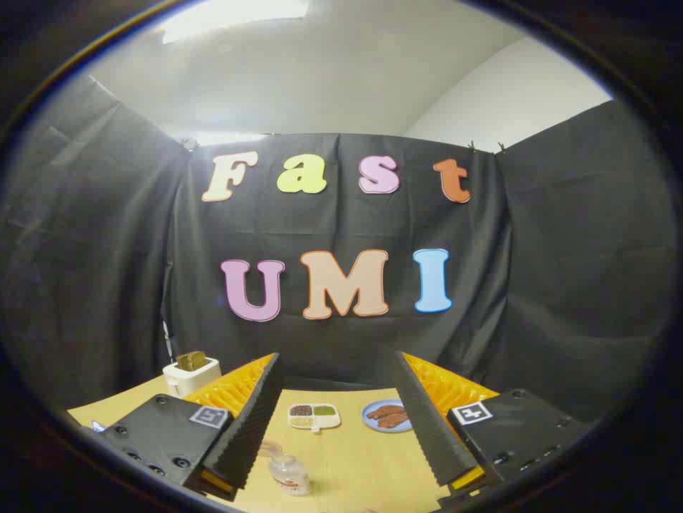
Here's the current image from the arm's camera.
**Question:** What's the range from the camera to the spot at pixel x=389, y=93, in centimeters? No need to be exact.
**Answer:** The depth is 127 cm.

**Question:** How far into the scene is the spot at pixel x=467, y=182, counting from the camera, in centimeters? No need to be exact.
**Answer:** I'd estimate 101 cm.

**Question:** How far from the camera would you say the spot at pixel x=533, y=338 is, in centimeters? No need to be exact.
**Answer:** It's 65 cm away.

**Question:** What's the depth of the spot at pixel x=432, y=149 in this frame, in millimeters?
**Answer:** It's roughly 1078 mm from the lens.

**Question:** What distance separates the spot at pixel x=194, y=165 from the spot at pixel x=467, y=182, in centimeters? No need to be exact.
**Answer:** Roughly 154 cm.

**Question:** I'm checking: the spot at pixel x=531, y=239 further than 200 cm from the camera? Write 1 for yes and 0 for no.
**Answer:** 0

